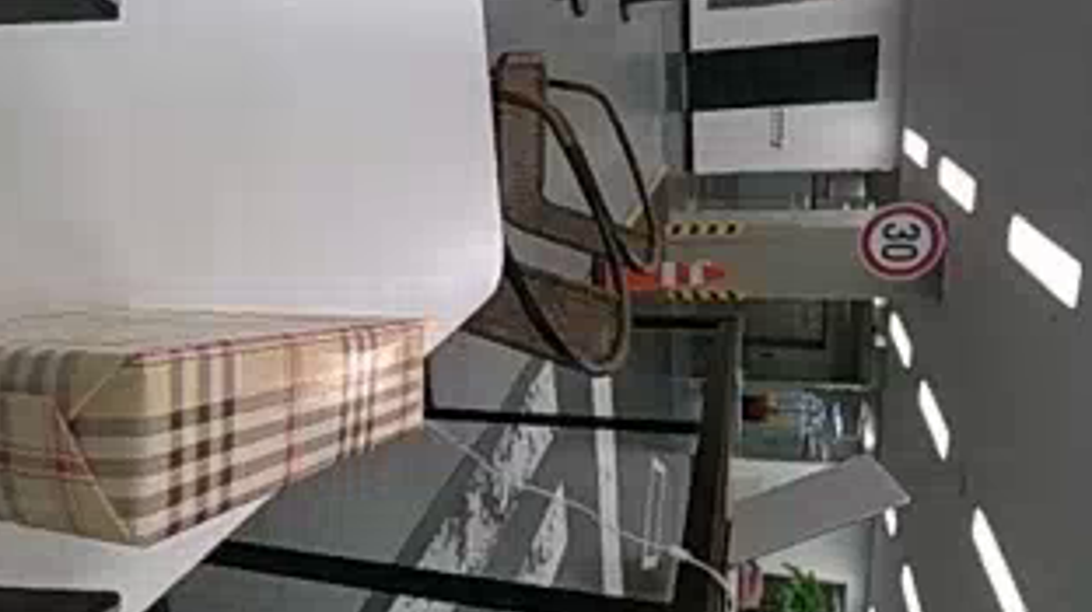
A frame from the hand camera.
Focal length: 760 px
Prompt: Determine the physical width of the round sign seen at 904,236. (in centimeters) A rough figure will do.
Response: 46 cm

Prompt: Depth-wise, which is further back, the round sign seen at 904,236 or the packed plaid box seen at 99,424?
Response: the round sign

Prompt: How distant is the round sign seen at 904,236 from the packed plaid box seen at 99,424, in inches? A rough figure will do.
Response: 193 in

